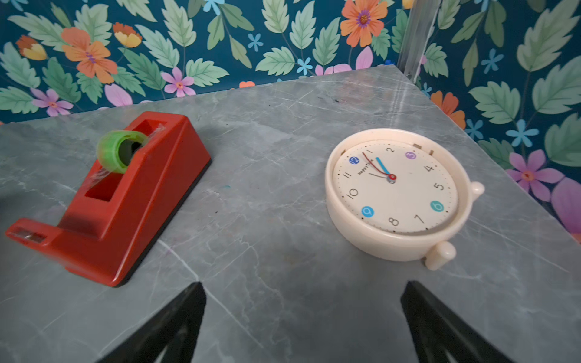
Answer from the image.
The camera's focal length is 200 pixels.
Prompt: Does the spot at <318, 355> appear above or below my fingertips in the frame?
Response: below

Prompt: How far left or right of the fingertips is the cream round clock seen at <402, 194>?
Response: right 8.8 cm

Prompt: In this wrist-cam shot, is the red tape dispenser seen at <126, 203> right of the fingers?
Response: no

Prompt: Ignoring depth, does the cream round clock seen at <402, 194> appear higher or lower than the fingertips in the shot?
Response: higher

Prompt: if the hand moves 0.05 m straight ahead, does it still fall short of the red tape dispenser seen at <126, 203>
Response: yes

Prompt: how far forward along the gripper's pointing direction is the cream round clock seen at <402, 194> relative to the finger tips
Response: 9.0 cm

